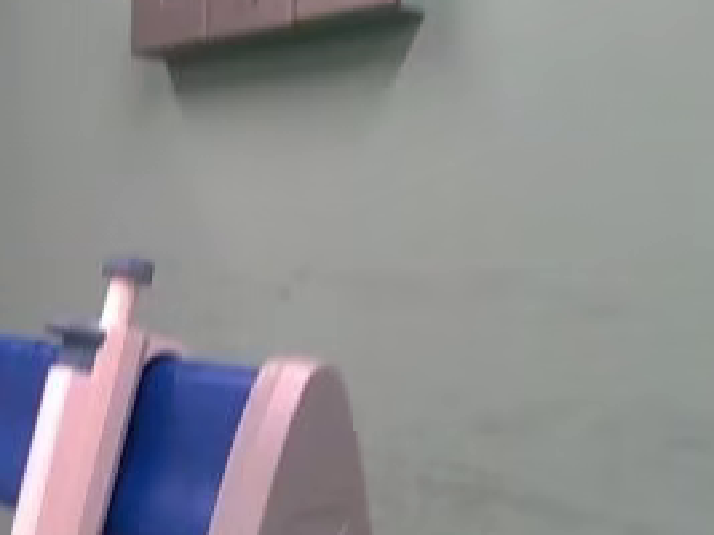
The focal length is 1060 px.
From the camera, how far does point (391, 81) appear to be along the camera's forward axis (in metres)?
0.78

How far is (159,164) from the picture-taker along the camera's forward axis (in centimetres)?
91.8

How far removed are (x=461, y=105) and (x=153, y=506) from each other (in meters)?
0.46

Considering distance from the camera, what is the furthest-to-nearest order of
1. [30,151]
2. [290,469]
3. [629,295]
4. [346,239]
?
[30,151]
[346,239]
[629,295]
[290,469]

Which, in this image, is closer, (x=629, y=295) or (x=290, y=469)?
(x=290, y=469)

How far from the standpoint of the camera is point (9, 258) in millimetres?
1045

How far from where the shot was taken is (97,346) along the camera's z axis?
0.35 meters

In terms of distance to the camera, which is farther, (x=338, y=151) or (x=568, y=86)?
(x=338, y=151)

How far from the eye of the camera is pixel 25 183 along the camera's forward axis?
103.2 cm

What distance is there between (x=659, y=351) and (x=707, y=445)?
2.41 inches

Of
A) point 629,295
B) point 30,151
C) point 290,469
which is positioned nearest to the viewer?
point 290,469

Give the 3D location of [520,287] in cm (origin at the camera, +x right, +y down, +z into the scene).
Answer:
(10.3, 1.5, 71.4)

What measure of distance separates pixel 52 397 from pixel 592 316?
1.380 feet

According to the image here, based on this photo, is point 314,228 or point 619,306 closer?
point 619,306

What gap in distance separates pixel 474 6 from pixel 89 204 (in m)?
0.41

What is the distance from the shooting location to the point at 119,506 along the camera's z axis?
35.3 centimetres

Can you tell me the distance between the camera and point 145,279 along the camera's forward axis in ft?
1.21

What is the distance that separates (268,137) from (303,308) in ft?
0.46

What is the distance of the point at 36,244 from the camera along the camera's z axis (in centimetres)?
102.1

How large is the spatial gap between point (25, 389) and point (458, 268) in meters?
0.39

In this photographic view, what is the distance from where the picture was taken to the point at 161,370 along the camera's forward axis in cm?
36.1

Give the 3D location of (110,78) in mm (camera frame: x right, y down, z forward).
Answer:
(-224, -170, 960)

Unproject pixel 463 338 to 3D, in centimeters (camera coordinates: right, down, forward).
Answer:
(7.1, 5.0, 73.5)
